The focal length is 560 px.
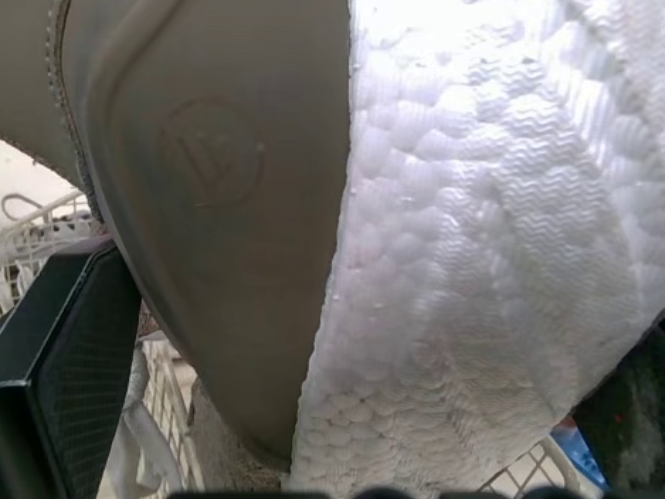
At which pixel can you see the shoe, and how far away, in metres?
[312, 162], 0.064 metres

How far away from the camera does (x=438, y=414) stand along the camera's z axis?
0.070 meters

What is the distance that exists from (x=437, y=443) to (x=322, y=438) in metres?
0.015

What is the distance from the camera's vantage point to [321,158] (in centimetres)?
6.4

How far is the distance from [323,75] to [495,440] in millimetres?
53

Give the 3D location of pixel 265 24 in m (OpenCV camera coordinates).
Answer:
(-0.007, -0.025, 0.060)

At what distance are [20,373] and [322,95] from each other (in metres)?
0.045

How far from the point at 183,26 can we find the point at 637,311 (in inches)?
2.40

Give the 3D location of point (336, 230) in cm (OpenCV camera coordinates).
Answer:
(0.0, -0.2, 6.6)

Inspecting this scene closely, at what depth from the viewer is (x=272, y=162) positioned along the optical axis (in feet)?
0.213

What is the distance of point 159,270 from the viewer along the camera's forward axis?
2.88 inches

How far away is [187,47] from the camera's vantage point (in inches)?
2.41

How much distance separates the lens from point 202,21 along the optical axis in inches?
2.38

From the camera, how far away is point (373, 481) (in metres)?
0.079

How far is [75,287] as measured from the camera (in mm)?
73

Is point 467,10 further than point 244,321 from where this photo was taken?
No
